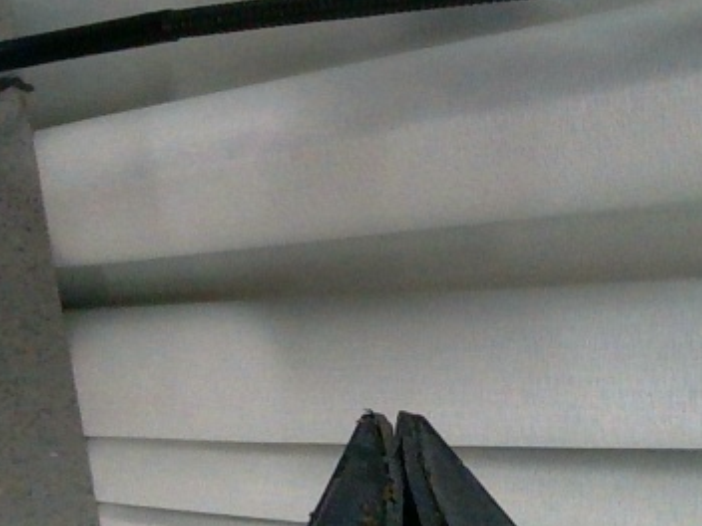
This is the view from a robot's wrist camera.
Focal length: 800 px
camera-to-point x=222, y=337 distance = 14.6in.
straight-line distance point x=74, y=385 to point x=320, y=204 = 6.8in.
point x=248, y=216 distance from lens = 13.9in.
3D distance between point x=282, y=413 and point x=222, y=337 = 1.9in.
